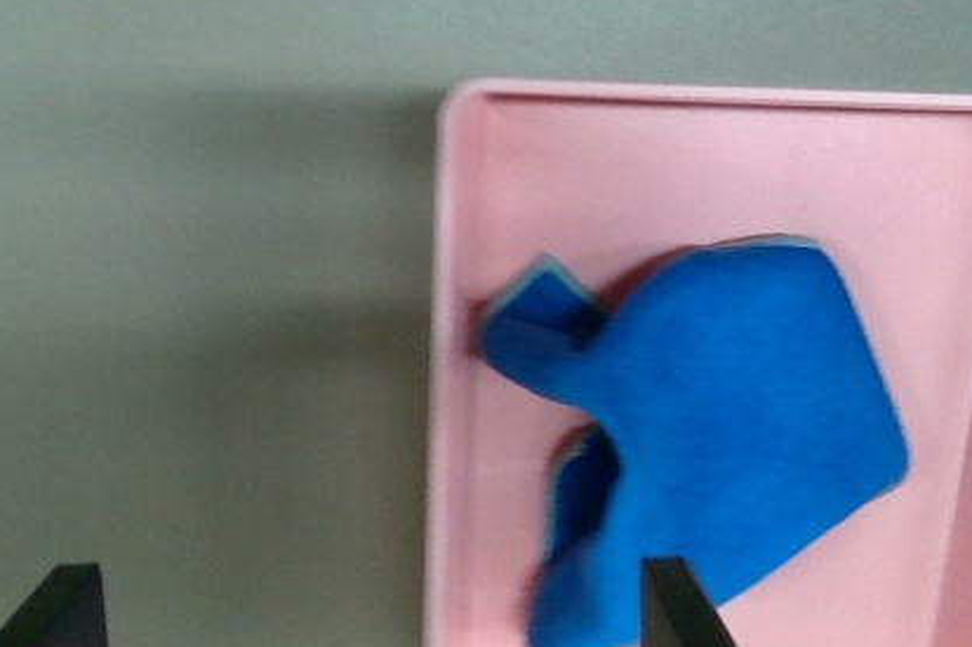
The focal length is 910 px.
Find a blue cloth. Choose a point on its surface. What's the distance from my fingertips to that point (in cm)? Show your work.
Where the fingertips would meet: pixel (376, 572), depth ≈ 16.4 cm
Blue cloth: pixel (730, 389), depth ≈ 37.5 cm
Ahead = object depth - fingertip depth = 37.5 - 16.4 = 21.1 cm
Right of the fingertips ≈ 13.2 cm
Down from the fingertips ≈ 0.1 cm
Straight-line distance = √(ahead² + right² + down²) = √(21.1² + 13.2² + 0.1²) = 24.9 cm
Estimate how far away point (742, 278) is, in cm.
37.4
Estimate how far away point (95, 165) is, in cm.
41.3
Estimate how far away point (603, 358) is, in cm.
36.1
